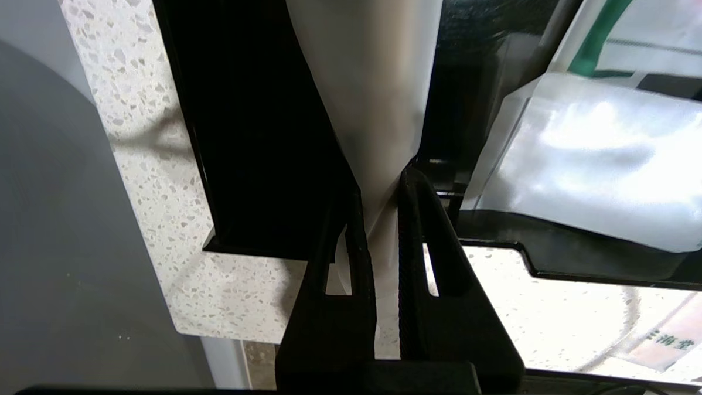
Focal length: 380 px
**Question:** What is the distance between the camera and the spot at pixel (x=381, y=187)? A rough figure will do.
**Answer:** 12 centimeters.

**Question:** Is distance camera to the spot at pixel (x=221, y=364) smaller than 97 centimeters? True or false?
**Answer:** True.

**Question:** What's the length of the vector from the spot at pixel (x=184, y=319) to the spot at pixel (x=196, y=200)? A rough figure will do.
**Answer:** 11 centimeters.

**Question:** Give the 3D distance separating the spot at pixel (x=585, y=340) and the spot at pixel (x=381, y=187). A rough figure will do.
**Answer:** 21 centimeters.

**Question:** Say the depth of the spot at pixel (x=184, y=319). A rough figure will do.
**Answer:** 26 centimeters.

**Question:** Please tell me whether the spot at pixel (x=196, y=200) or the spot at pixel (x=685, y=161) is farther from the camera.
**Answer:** The spot at pixel (x=196, y=200).

